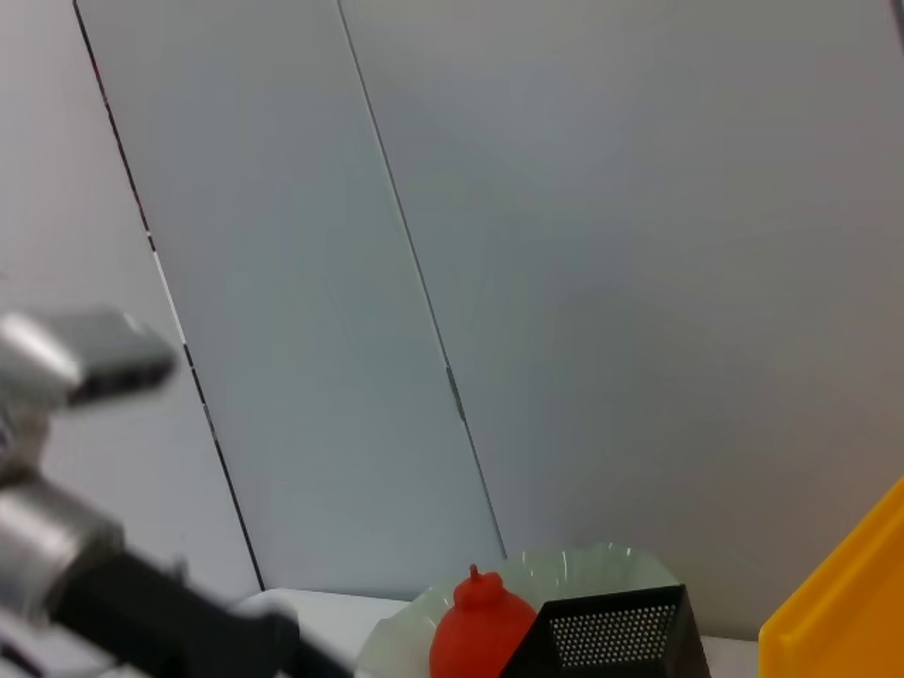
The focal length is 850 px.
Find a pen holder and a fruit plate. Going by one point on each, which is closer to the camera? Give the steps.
Pen holder: at (615, 636), depth ≈ 40.9 cm
Fruit plate: at (601, 565), depth ≈ 63.2 cm
Comparison: 40.9 < 63.2
Closer to the camera: pen holder
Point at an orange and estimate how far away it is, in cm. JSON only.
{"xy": [480, 632], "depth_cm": 55.6}
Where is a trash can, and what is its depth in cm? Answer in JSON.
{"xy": [848, 608], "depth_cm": 34.1}
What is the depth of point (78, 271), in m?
0.929
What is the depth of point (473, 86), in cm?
62.8
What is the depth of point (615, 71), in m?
0.547
